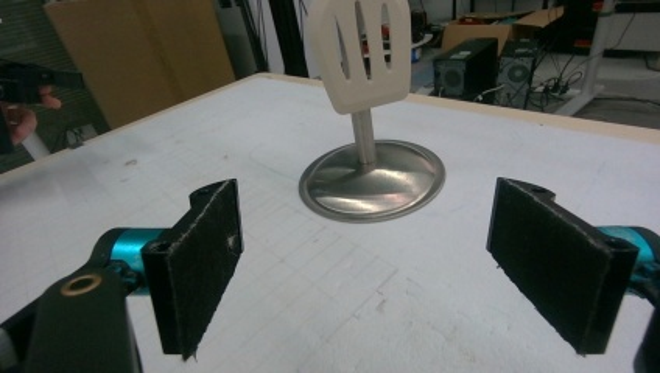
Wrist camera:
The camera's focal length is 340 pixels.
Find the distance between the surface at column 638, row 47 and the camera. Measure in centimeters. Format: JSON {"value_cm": 142.1}
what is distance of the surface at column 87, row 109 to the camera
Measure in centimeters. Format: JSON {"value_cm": 238.1}
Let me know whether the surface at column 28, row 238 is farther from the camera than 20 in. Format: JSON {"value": false}
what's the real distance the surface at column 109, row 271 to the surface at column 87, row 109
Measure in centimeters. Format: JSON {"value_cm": 291.4}
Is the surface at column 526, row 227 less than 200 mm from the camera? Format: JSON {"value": true}
